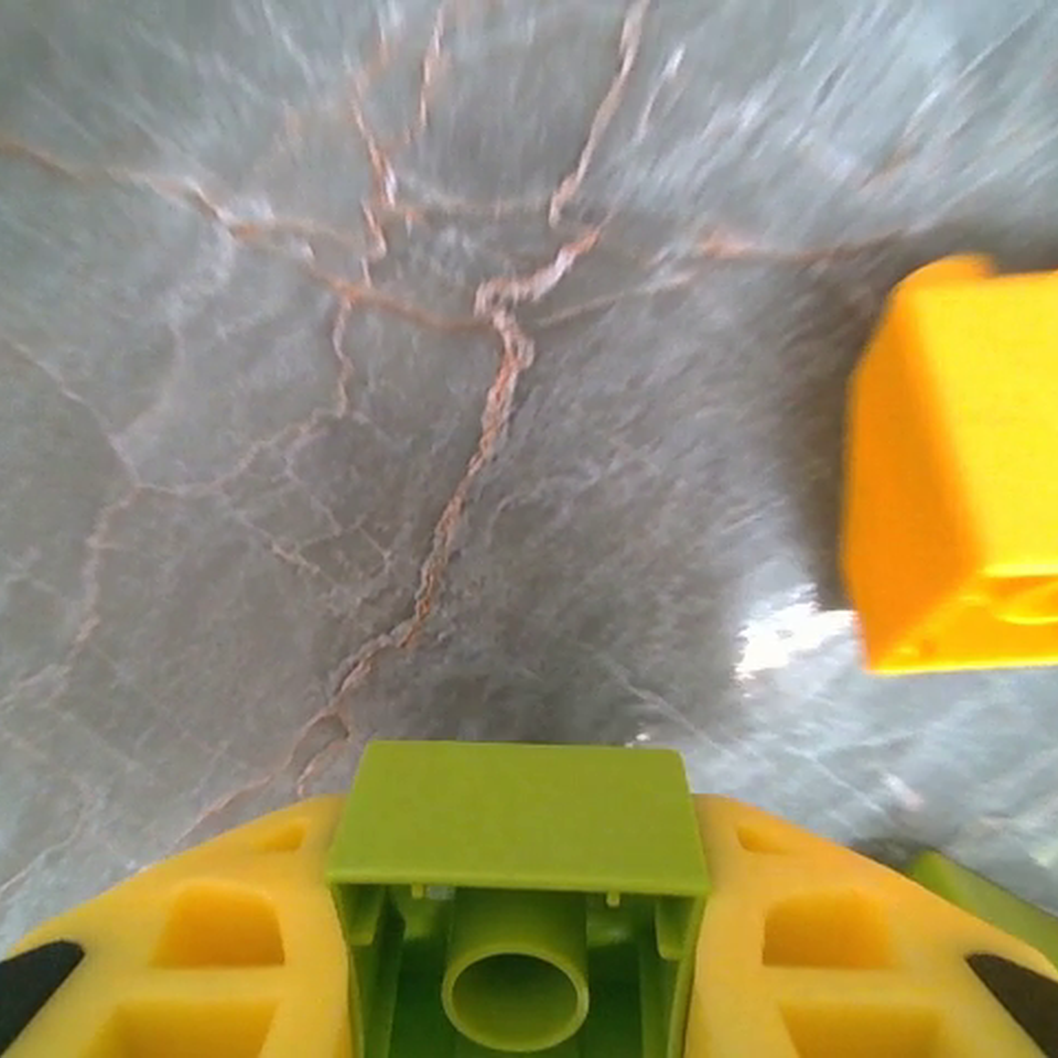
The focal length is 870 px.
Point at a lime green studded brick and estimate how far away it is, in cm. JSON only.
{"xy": [521, 887], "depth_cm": 7.2}
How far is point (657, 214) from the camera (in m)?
0.089
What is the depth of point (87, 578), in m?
0.104
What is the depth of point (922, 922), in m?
0.066
